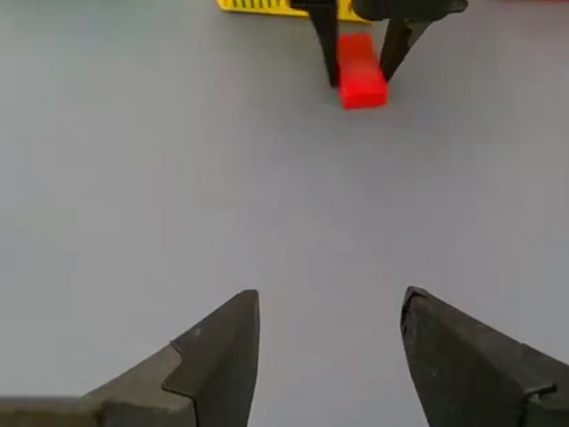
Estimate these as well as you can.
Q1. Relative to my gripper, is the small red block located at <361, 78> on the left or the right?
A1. right

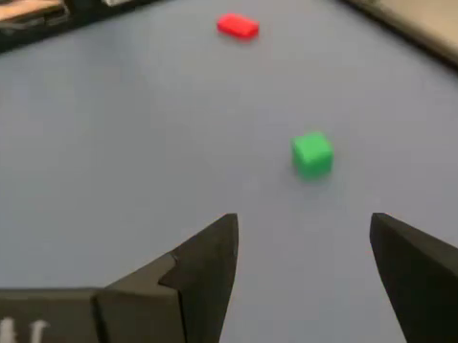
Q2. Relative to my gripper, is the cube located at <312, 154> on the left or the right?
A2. right

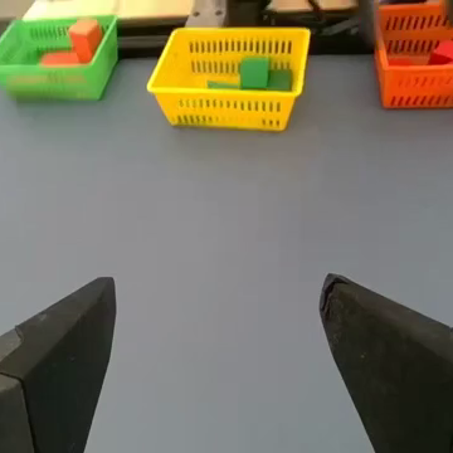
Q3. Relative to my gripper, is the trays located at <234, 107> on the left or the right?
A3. right

